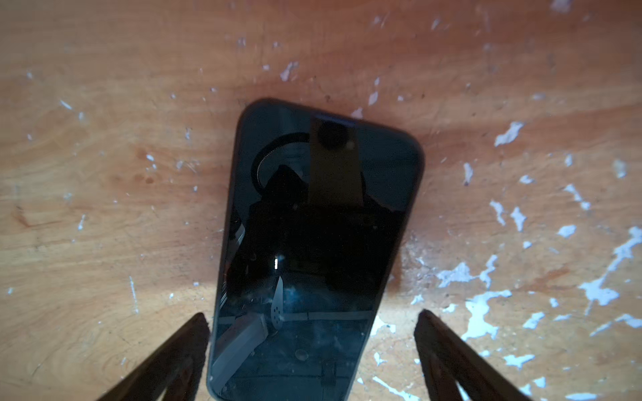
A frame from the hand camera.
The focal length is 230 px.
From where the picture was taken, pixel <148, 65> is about 95 millimeters away.
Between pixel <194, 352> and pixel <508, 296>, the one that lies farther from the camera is pixel <508, 296>.
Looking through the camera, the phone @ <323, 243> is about 102 millimeters away.
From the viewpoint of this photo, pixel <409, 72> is 89 millimeters away.
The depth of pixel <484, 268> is 106 millimeters.
